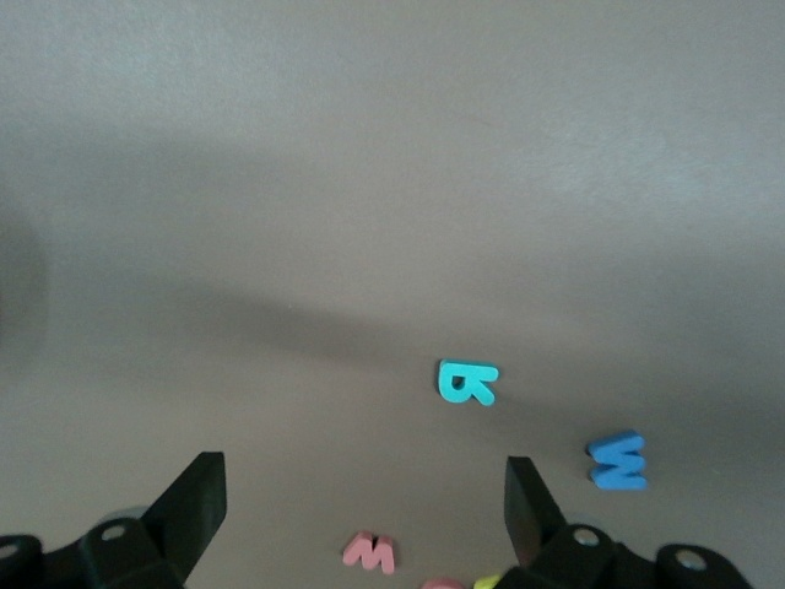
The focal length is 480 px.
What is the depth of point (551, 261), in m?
0.27
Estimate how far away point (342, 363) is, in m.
0.29
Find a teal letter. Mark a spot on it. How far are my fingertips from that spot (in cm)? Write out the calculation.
Where the fingertips would meet: at (366, 479), depth ≈ 16.4 cm
Teal letter: at (467, 383), depth ≈ 28.1 cm
Forward = object depth - fingertip depth = 28.1 - 16.4 = 11.7 cm
Right of the fingertips ≈ 5.3 cm
Down from the fingertips ≈ -1.3 cm
Distance = √(forward² + right² + down²) = √(11.7² + 5.3² + (-1.3)²) = 12.9 cm
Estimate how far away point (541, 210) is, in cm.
26.2
